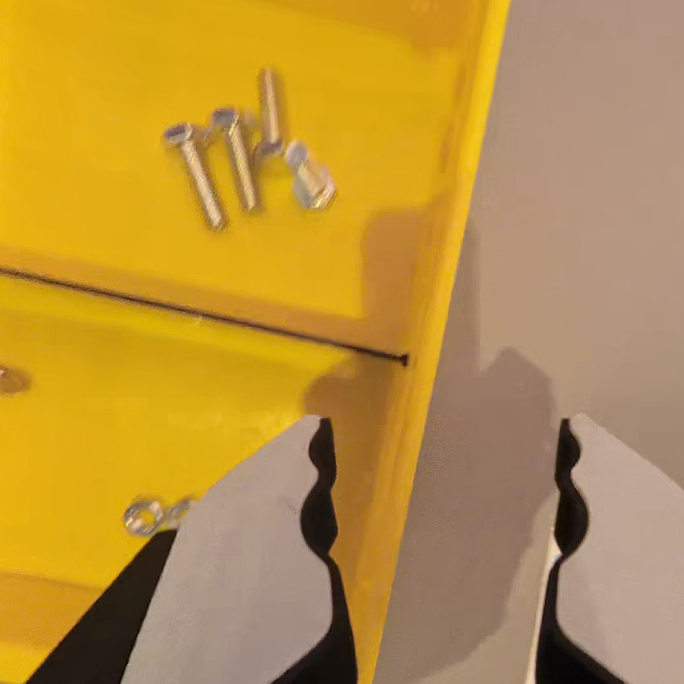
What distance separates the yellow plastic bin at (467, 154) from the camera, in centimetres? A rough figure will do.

It's 14 cm away.

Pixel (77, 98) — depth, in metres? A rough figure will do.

About 0.27 m.

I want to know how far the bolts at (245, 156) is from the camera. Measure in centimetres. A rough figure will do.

25 cm, roughly.

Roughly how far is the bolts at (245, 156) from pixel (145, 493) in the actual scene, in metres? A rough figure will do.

About 0.15 m, straight-line.

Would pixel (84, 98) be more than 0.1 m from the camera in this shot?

Yes.

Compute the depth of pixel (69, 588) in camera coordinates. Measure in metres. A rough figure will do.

Close to 0.26 m.

